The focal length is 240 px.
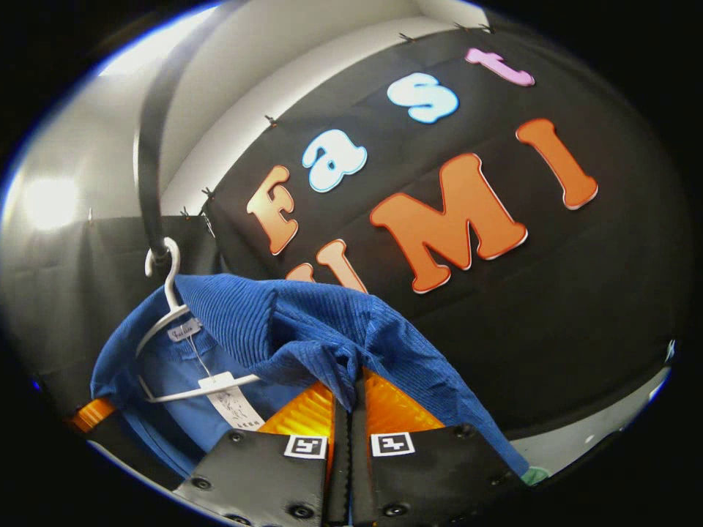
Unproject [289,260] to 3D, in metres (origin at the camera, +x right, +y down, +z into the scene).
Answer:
(-0.226, -0.014, 0.837)

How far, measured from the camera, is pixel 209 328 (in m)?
0.14

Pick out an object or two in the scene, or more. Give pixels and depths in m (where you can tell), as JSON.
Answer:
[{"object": "shirt", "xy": [285, 329], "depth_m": 0.145}, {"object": "rail", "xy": [149, 146]}, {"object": "hanger", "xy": [172, 298]}]

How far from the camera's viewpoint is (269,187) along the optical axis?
889 mm

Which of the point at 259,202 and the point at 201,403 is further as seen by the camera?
the point at 259,202

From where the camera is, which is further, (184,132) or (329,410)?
(184,132)

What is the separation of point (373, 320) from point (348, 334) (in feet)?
0.07

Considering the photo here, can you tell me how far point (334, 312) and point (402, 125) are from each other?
71.2 centimetres

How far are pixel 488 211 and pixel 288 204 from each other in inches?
26.94

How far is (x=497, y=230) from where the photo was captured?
1.753 ft

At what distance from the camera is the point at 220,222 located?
1030 millimetres

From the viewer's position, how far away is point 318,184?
0.78 metres

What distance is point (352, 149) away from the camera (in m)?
0.70

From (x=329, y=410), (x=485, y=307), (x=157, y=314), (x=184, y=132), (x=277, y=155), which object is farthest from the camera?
(x=184, y=132)

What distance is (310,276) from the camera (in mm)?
802

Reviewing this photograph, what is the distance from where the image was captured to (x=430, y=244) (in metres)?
0.62

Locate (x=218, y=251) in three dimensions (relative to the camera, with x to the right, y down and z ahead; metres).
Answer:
(-0.652, -0.071, 1.022)

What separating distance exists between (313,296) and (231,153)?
179.5cm
